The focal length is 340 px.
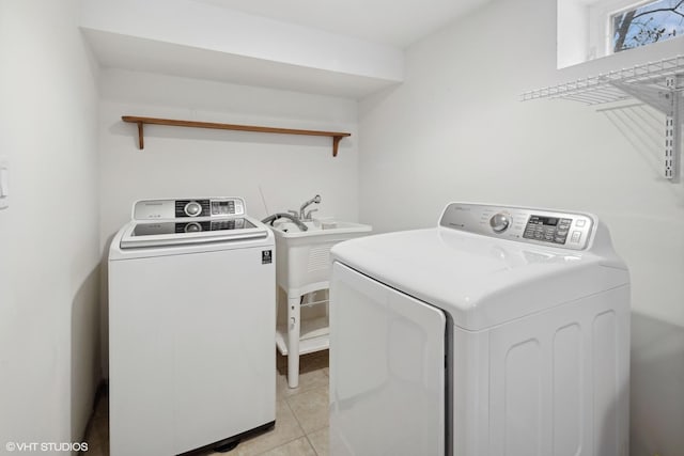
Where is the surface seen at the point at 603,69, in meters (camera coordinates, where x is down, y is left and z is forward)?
(-0.63, -1.04, 1.35)

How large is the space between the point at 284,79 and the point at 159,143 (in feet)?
3.13

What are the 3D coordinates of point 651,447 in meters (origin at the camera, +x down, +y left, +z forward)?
(0.82, -1.15, 1.27)

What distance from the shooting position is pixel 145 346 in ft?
4.95

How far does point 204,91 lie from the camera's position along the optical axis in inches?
94.5

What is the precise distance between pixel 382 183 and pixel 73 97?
1.94 m

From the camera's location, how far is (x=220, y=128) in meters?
2.42

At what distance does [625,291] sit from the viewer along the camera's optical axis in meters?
1.04

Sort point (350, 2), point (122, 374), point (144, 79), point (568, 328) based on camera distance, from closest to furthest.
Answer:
1. point (568, 328)
2. point (122, 374)
3. point (350, 2)
4. point (144, 79)

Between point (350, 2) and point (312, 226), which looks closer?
point (350, 2)

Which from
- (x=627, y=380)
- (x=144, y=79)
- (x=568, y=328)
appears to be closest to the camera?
(x=568, y=328)

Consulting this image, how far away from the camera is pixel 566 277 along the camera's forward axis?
34.1 inches

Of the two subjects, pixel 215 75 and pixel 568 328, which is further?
pixel 215 75

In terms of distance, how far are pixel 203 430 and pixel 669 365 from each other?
6.41 ft

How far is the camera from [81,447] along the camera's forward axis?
1.62 meters

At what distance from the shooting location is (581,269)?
0.90 metres

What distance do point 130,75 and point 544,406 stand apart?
270 centimetres

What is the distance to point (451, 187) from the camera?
2.07m

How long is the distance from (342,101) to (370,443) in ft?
8.37

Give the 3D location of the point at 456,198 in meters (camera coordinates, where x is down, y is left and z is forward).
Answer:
(-0.18, -0.68, 2.03)

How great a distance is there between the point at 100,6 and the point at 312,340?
85.6 inches

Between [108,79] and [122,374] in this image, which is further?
[108,79]

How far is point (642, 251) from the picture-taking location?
50.0 inches
